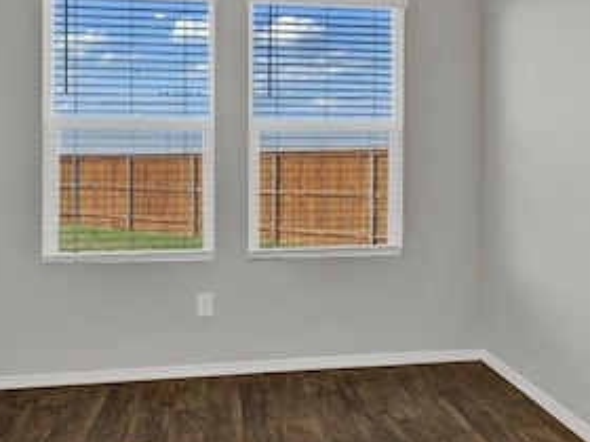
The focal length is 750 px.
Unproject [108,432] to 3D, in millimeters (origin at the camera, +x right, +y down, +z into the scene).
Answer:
(-797, 911, 3259)

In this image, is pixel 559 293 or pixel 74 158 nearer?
pixel 559 293

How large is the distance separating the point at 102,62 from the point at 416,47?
171cm

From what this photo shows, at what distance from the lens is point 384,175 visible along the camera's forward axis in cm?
424

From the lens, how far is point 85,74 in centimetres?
394

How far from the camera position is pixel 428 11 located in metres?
4.18

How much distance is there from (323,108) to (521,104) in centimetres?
108

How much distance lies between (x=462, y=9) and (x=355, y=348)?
2024mm

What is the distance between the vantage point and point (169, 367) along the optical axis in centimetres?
407

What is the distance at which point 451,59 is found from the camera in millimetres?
4212

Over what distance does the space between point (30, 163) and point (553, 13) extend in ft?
8.77

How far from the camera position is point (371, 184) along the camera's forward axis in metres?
4.24

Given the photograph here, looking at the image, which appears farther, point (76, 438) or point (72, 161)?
point (72, 161)

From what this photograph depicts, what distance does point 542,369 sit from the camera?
3.51 meters

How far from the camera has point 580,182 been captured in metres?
3.15

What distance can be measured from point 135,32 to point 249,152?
2.81 feet

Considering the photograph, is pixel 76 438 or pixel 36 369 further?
pixel 36 369

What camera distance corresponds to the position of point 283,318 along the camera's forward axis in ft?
13.6

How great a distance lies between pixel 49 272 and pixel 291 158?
1.41m

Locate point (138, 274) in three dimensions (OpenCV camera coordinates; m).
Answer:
(-0.83, 0.29, 4.03)

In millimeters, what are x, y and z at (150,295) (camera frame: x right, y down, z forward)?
(-767, 401, 4046)
